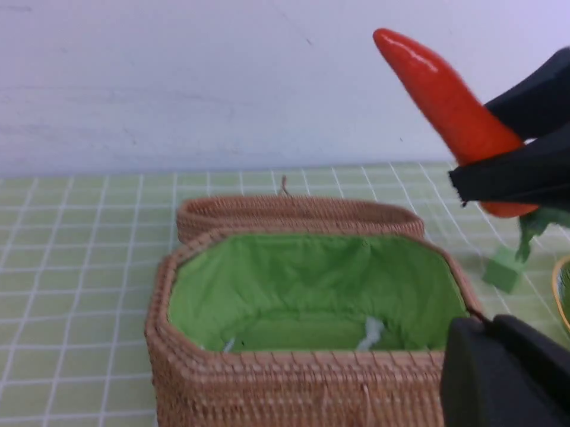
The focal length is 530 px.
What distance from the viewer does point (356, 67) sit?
70.4cm

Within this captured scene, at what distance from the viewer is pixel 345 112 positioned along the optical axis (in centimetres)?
74.1

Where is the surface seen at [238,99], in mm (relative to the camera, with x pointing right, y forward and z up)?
(-61, 706, 150)

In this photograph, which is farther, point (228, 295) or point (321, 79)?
point (321, 79)

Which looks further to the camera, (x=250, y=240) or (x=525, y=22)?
(x=525, y=22)

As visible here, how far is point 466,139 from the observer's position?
285 millimetres

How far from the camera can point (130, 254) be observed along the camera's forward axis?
61.6 cm

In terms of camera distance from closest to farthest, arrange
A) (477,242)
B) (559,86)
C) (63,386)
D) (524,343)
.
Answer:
1. (524,343)
2. (559,86)
3. (63,386)
4. (477,242)

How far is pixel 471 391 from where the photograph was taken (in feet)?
0.307

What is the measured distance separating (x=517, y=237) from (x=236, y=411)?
440mm

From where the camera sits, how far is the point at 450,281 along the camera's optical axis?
0.442m

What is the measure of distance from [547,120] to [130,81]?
0.513 meters

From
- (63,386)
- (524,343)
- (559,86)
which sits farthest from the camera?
(63,386)

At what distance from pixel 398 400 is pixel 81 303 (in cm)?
33.8

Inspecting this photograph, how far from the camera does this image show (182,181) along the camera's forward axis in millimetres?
746

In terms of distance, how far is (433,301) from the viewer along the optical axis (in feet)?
1.507

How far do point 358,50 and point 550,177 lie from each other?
464mm

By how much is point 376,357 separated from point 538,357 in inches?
11.87

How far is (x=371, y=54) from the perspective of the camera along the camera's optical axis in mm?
698

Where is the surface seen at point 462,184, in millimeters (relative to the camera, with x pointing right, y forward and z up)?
(98, 299, 16)

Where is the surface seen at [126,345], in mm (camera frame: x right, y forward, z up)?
(-152, 512, -127)

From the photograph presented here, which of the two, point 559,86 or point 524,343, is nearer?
point 524,343

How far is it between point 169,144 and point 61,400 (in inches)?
14.67
